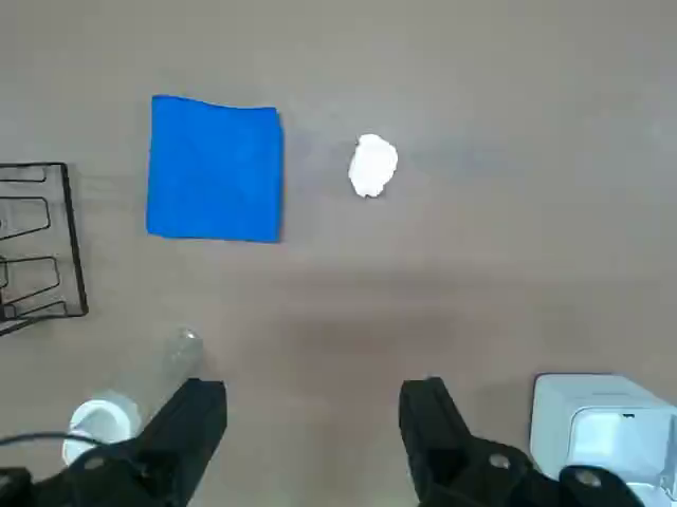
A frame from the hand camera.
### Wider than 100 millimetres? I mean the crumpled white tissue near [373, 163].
No

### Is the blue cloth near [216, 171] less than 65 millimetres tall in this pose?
Yes

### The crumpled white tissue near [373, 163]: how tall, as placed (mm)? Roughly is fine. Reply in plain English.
I'd say 29 millimetres.

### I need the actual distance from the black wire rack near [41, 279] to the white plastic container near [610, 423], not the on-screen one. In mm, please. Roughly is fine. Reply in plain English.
roughly 848 millimetres

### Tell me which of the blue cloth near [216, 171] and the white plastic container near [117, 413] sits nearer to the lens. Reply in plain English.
The nearer one is the white plastic container.

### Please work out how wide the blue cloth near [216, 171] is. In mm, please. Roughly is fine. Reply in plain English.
Best guess: 181 millimetres.

